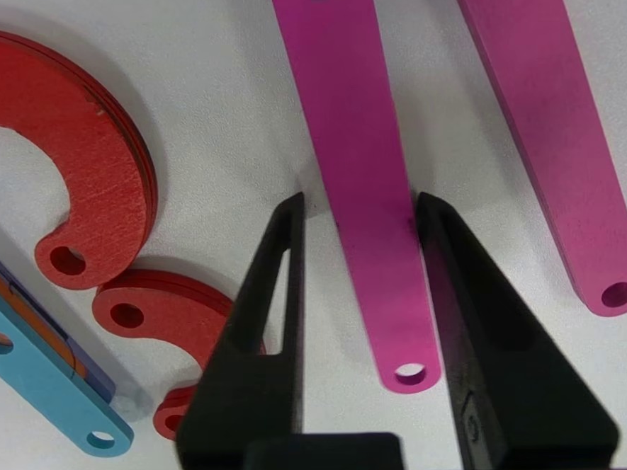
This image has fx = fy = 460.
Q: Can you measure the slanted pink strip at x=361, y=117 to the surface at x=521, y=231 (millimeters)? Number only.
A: 61
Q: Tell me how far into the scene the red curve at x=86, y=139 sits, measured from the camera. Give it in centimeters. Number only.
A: 11.0
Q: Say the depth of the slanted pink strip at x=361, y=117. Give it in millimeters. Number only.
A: 99
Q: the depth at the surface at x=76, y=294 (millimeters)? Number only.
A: 144
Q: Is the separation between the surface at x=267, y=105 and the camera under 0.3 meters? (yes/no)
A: yes
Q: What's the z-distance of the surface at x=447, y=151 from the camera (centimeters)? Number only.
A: 11.5
